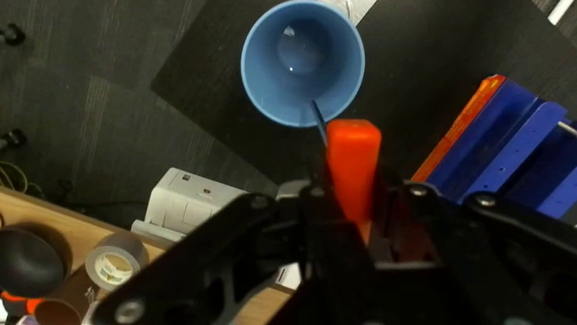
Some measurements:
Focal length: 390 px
[INFO] the point at [112, 192] distance to camera: 1.58 m
[INFO] point-to-point distance the point at [47, 314]–the point at [15, 31]: 1.02 m
[INFO] measured depth of the point at [15, 31]: 1.30 m
[INFO] which farther the point at [47, 314] or the point at [100, 75]: the point at [100, 75]
